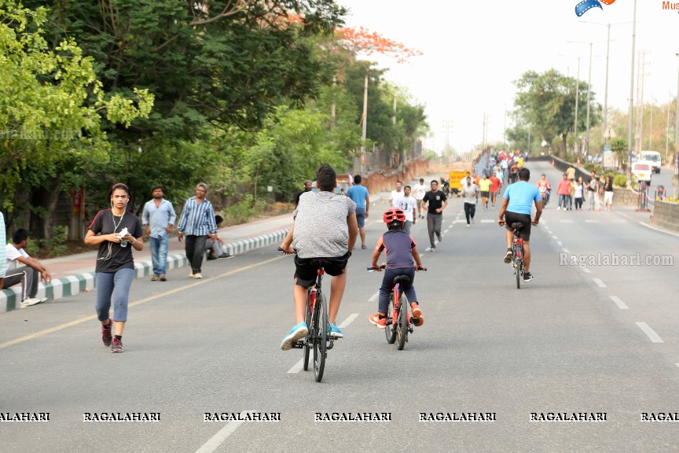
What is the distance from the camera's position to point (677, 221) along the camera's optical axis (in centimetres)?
3587

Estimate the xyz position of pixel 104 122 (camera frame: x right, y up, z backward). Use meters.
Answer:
(-5.67, 2.51, -24.59)

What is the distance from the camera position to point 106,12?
2459 cm

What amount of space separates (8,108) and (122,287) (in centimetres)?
836

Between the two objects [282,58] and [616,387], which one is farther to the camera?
[282,58]

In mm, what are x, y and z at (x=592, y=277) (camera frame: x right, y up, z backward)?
(4882, -976, -19446)

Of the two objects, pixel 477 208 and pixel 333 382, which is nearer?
pixel 333 382

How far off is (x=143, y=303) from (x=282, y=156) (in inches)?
1291

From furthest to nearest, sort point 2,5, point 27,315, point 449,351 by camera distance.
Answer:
1. point 2,5
2. point 27,315
3. point 449,351

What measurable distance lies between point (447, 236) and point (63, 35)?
1531cm

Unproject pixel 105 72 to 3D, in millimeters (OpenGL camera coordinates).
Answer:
(-5226, 3435, -22828)

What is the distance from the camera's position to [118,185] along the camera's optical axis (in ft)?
36.0

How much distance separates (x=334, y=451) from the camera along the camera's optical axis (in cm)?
651

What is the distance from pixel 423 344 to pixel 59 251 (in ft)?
51.3

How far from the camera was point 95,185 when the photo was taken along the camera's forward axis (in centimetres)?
2925

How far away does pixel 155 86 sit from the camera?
24908 millimetres

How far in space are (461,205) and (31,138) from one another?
1711 inches

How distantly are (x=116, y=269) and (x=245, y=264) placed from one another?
12996 millimetres

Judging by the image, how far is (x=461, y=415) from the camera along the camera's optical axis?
751 cm

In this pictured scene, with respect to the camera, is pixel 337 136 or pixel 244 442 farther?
pixel 337 136

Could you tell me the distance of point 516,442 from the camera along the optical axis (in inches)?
264

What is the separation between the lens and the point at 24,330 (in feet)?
41.9

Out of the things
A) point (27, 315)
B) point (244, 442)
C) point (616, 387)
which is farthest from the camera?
point (27, 315)
